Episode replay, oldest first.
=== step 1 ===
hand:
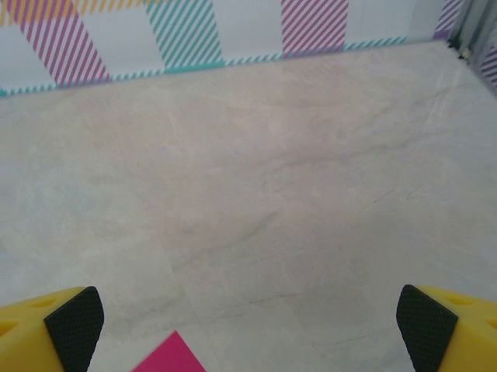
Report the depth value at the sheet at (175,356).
19.8 cm
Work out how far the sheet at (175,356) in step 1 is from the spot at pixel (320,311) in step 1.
10.0 cm
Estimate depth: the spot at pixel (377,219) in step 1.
24.0 cm
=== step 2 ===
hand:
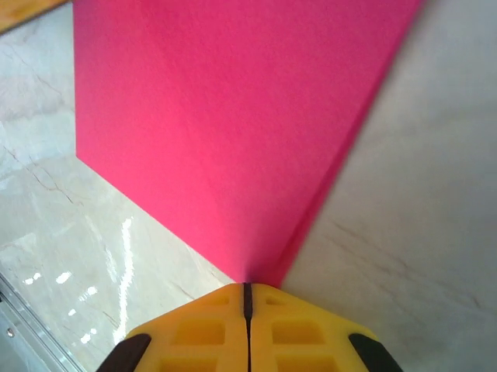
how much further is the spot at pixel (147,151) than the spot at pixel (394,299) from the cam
2.9 cm
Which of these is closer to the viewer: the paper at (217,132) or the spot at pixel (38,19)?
the paper at (217,132)
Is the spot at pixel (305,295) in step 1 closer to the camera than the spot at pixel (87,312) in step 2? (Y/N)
N
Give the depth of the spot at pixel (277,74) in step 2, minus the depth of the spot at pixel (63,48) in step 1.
-35.0 cm
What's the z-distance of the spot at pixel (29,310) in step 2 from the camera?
24.8 cm
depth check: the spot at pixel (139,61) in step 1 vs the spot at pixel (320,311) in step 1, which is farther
the spot at pixel (139,61) in step 1
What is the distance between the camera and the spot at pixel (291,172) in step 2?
7.1 cm
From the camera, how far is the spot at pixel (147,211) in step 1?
27.6 cm
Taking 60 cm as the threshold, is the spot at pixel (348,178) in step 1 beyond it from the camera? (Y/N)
N
